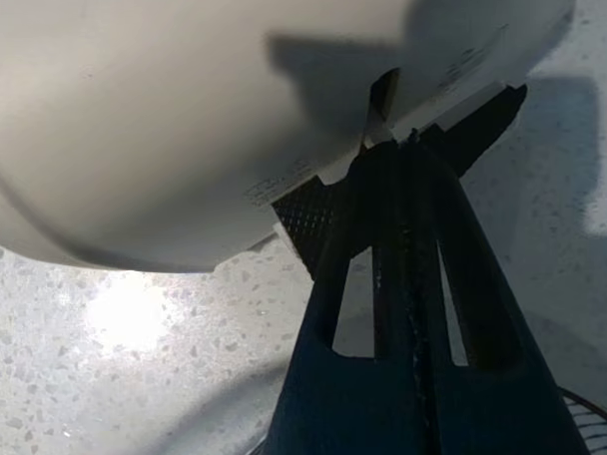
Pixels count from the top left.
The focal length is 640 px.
distance camera to the spot at [33, 68] (cm): 7.6
the spot at [420, 283] compared to the spot at [28, 371], nearer: spot at [420, 283]
distance from camera to the spot at [511, 172] (cm): 24.6
straight-line distance the spot at [28, 371] to the spot at [420, 283] (cm): 19.6
